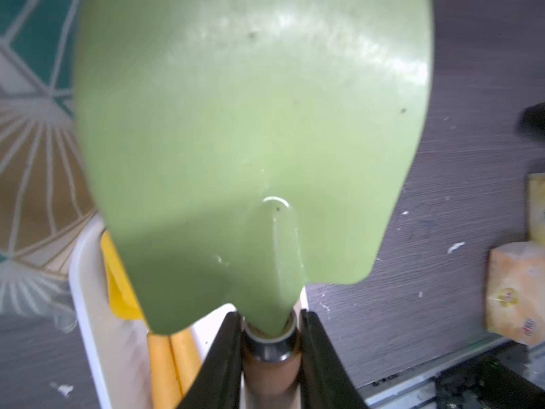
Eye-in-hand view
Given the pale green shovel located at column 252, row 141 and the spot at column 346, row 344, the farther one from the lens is the spot at column 346, row 344.
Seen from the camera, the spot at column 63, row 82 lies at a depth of 9.9 centimetres.
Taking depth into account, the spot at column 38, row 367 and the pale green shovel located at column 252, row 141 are 28.9 centimetres apart.
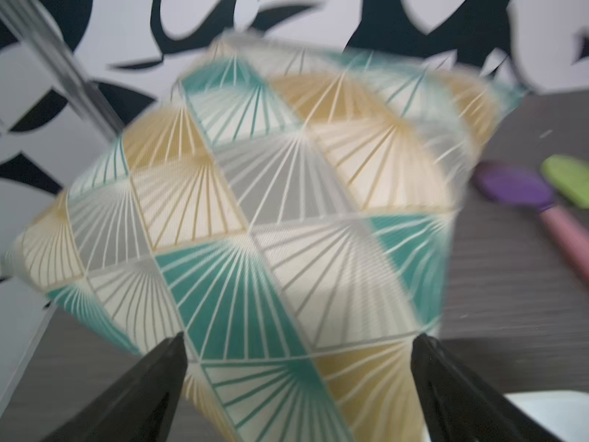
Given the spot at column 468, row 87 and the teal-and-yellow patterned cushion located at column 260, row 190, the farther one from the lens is the spot at column 468, row 87.
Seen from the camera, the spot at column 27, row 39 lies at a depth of 36.1 centimetres.
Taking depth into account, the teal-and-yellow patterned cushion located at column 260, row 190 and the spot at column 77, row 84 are 50.1 centimetres apart.
